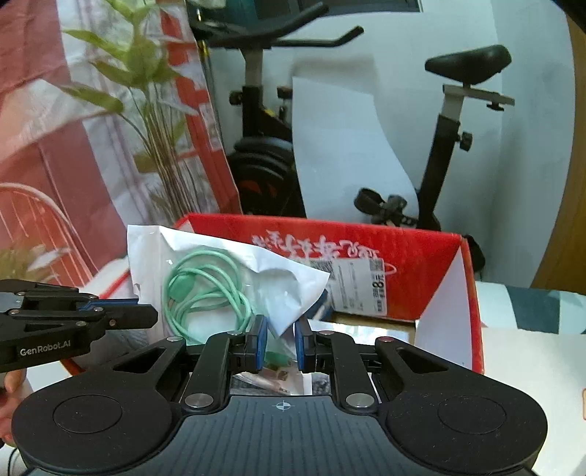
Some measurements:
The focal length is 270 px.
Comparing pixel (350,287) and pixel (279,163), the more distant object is pixel (279,163).
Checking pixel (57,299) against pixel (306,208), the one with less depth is pixel (57,299).
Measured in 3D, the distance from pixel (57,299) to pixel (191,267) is 11.2 cm.
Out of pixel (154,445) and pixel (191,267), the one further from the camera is pixel (191,267).
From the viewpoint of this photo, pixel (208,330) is 17.3 cm away.
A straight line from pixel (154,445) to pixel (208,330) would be 13.4 cm long.
